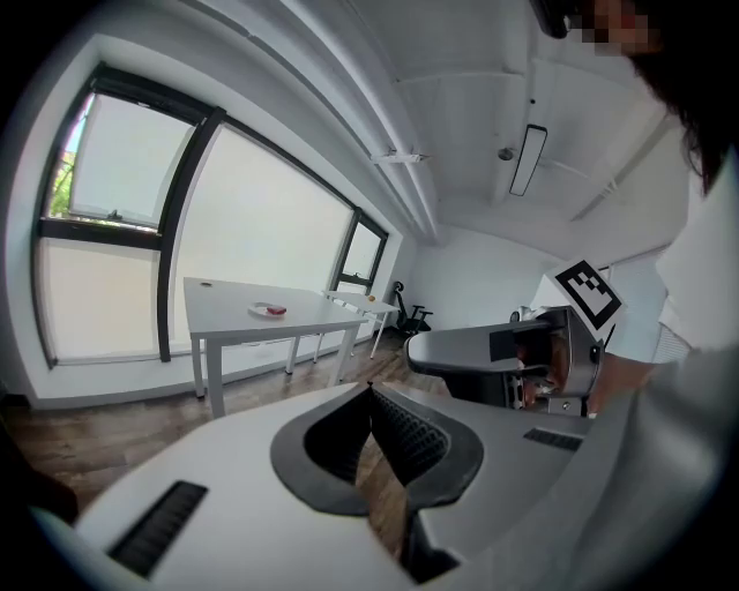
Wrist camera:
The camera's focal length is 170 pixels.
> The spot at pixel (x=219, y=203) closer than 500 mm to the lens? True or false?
false
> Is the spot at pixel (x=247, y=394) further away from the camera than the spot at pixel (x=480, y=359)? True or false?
true
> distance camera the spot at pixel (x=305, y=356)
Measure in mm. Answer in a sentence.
The depth of the spot at pixel (x=305, y=356) is 1612 mm.
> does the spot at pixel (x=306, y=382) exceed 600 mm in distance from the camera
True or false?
true
